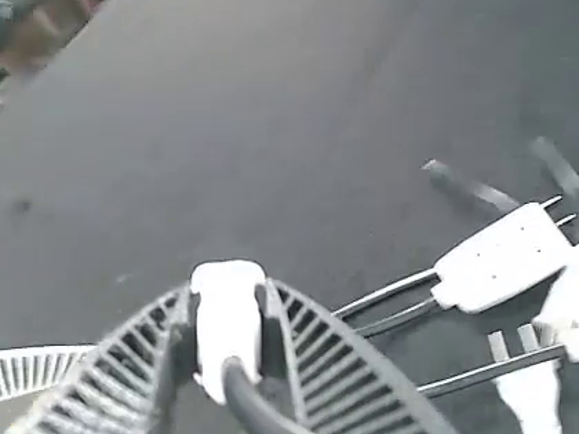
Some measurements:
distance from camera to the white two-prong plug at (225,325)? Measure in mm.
About 114 mm

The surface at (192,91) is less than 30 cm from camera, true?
No

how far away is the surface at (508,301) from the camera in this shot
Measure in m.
About 0.290 m

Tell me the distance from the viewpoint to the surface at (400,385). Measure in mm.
About 96 mm

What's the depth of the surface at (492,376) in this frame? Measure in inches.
About 10.6 in

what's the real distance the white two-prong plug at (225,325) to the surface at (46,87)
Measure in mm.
About 632 mm

